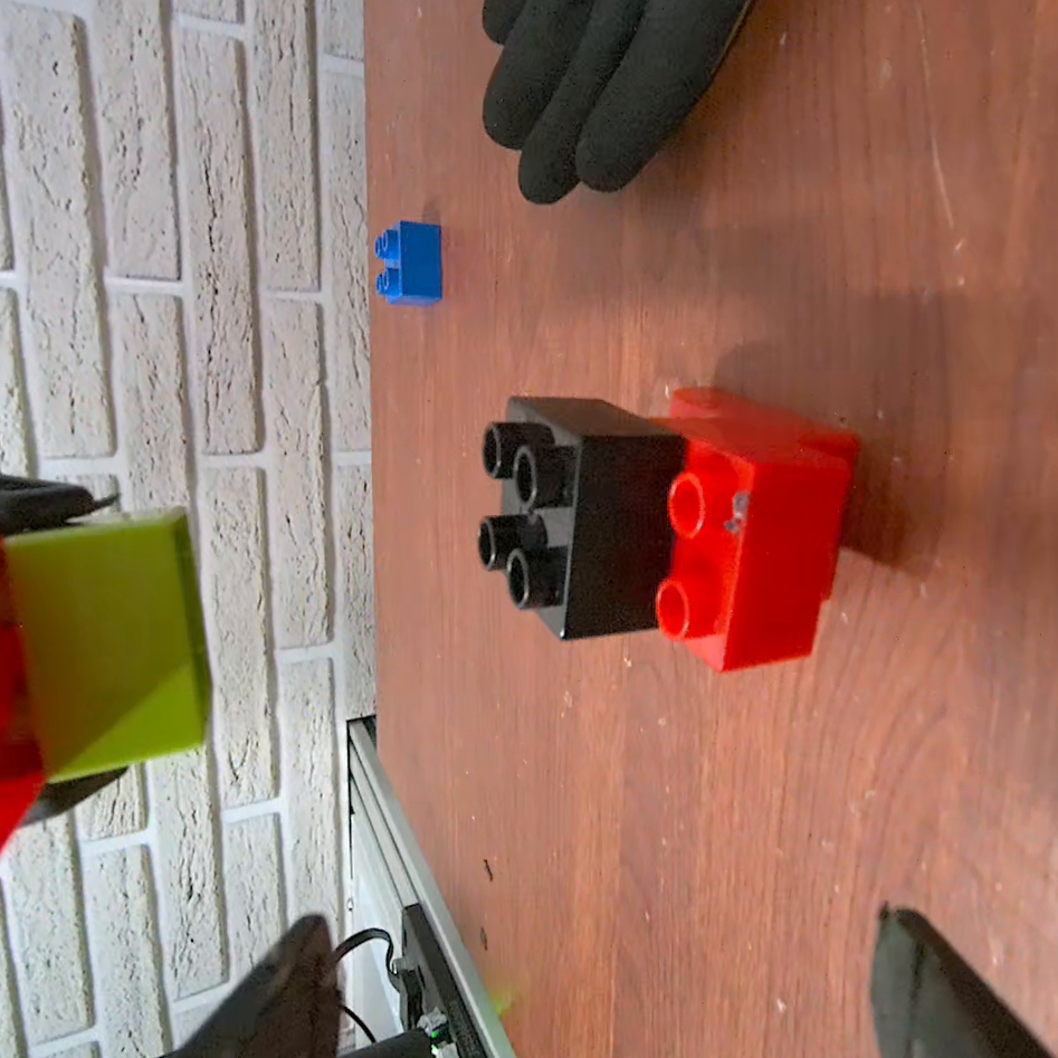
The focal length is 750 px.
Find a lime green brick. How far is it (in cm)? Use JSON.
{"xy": [102, 581], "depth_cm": 11.4}
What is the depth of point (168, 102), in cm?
49.2
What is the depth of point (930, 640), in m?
0.121
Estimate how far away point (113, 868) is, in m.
0.560
